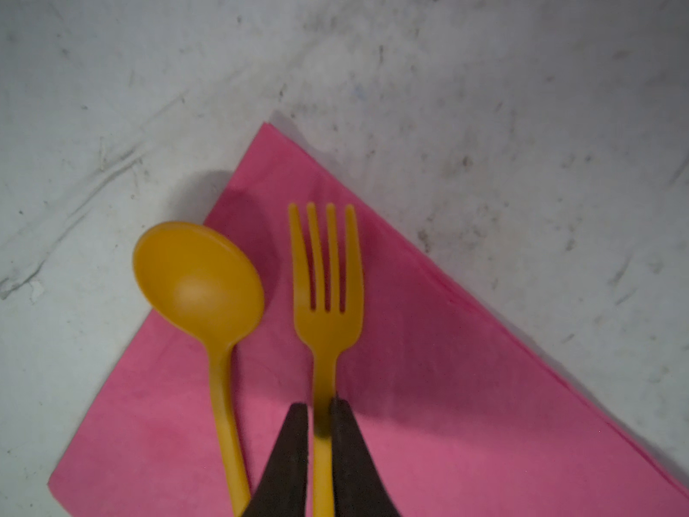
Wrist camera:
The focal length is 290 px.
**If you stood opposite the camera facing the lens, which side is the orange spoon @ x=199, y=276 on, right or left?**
Right.

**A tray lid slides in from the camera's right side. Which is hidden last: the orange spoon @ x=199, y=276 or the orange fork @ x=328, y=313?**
The orange spoon.

